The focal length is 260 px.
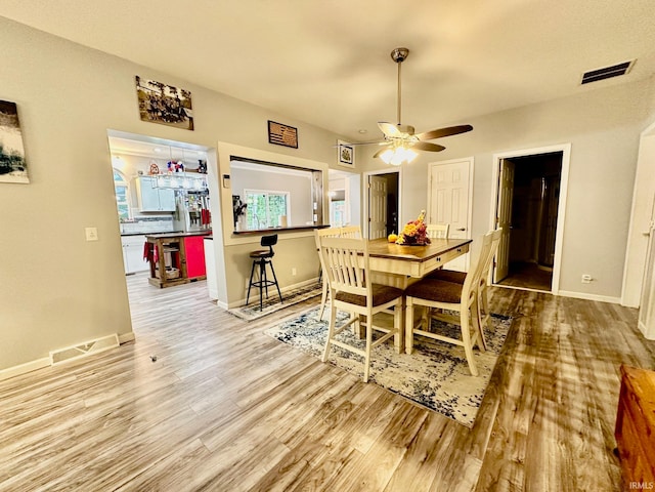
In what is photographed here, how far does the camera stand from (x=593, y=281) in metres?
3.51

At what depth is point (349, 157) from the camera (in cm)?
525

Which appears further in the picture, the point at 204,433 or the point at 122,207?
the point at 122,207

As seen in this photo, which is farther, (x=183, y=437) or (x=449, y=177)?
(x=449, y=177)

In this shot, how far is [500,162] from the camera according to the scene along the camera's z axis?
4.05m

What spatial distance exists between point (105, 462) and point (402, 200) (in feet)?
16.2

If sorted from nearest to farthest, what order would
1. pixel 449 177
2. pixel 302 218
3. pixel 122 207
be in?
1. pixel 449 177
2. pixel 122 207
3. pixel 302 218

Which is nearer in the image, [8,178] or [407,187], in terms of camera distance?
[8,178]

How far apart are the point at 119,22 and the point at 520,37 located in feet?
10.7

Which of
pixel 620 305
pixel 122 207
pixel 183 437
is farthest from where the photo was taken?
pixel 122 207

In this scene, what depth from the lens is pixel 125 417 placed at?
1662mm

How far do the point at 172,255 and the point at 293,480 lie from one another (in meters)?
4.69

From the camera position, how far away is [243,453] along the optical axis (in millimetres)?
1392

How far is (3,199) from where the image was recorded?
2.00 meters

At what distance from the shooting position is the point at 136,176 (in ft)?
19.6

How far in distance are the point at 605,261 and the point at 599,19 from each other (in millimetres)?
2841

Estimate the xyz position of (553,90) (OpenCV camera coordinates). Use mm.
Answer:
(2821, -1938, 3268)

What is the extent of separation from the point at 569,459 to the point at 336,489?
1.17 meters

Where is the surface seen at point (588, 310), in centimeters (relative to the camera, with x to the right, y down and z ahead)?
(319, 78, 319)

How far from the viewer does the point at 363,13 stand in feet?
6.39

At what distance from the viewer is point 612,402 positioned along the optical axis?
1.68 meters

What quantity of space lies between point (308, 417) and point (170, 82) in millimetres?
3419

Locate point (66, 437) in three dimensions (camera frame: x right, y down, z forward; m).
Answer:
(-1.52, 1.11, 1.52)
